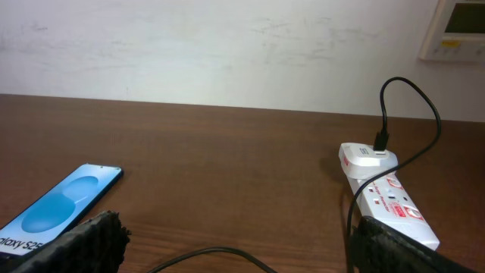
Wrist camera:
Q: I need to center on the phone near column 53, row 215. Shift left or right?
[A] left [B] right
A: A
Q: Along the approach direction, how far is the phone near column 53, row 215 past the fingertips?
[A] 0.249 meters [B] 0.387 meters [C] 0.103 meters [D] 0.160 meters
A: D
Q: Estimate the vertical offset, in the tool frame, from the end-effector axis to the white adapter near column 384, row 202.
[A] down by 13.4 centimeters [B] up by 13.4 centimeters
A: A
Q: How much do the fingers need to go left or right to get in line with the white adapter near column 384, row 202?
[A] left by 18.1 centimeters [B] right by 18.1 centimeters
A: B
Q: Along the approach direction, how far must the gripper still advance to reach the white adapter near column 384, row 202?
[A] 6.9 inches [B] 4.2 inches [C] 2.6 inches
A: A
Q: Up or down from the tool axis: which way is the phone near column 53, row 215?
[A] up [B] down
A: B
